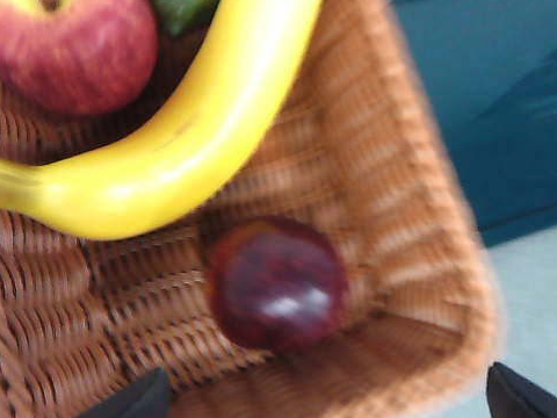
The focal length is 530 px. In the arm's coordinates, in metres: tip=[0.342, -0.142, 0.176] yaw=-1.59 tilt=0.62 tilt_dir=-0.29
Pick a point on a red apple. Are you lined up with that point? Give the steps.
Red apple: at (60, 34)
Where the gripper would land if lowered vertically: (283, 379)
Offset right in the picture ≈ -0.090 m
Offset up in the picture ≈ 0.124 m
Picture right, in the arm's axes = (cos(yaw), sin(yaw)) = (cos(-1.59), sin(-1.59)) = (-0.019, -1.000)
Picture up, in the arm's axes = (-sin(yaw), cos(yaw)) = (1.000, -0.019)
Move = offset right · picture right + offset up · picture up = -0.090 · (-0.019, -1.000) + 0.124 · (1.000, -0.019) = (0.126, 0.088) m
Target = tip + move = (0.342, -0.142) + (0.126, 0.088) = (0.468, -0.054) m
Distance to move = √(0.126² + 0.088²) = 0.154 m
Lined up (within 0.02 m)? 0.154 ≥ 0.02, so no
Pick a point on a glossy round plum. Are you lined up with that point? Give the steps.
Glossy round plum: at (276, 283)
Where the gripper would land if lowered vertically: (283, 379)
Offset right in the picture ≈ -0.008 m
Offset up in the picture ≈ 0.035 m
Picture right, in the arm's axes = (cos(yaw), sin(yaw)) = (cos(-1.59), sin(-1.59)) = (-0.019, -1.000)
Picture up, in the arm's axes = (-sin(yaw), cos(yaw)) = (1.000, -0.019)
Move = offset right · picture right + offset up · picture up = -0.008 · (-0.019, -1.000) + 0.035 · (1.000, -0.019) = (0.035, 0.007) m
Target = tip + move = (0.342, -0.142) + (0.035, 0.007) = (0.377, -0.135) m
Distance to move = √(0.035² + 0.007²) = 0.036 m
Lined up (within 0.02 m)? 0.036 ≥ 0.02, so no
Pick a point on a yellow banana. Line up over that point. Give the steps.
Yellow banana: at (183, 127)
Where the gripper would land if lowered vertically: (283, 379)
Offset right in the picture ≈ -0.047 m
Offset up in the picture ≈ 0.104 m
Picture right, in the arm's axes = (cos(yaw), sin(yaw)) = (cos(-1.59), sin(-1.59)) = (-0.019, -1.000)
Picture up, in the arm's axes = (-sin(yaw), cos(yaw)) = (1.000, -0.019)
Move = offset right · picture right + offset up · picture up = -0.047 · (-0.019, -1.000) + 0.104 · (1.000, -0.019) = (0.105, 0.045) m
Target = tip + move = (0.342, -0.142) + (0.105, 0.045) = (0.447, -0.097) m
Distance to move = √(0.105² + 0.045²) = 0.114 m
Lined up already (within 0.02 m)? 0.114 ≥ 0.02, so no
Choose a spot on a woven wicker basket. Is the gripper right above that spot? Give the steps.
Woven wicker basket: at (414, 207)
Where the gripper would land if lowered vertically: (283, 379)
Offset right in the picture ≈ 0.057 m
Offset up in the picture ≈ 0.076 m
Picture right, in the arm's axes = (cos(yaw), sin(yaw)) = (cos(-1.59), sin(-1.59)) = (-0.019, -1.000)
Picture up, in the arm's axes = (-sin(yaw), cos(yaw)) = (1.000, -0.019)
Move = offset right · picture right + offset up · picture up = 0.057 · (-0.019, -1.000) + 0.076 · (1.000, -0.019) = (0.075, -0.058) m
Target = tip + move = (0.342, -0.142) + (0.075, -0.058) = (0.417, -0.200) m
Distance to move = √(0.075² + (-0.058)²) = 0.095 m
Lined up (within 0.02 m)? 0.095 ≥ 0.02, so no
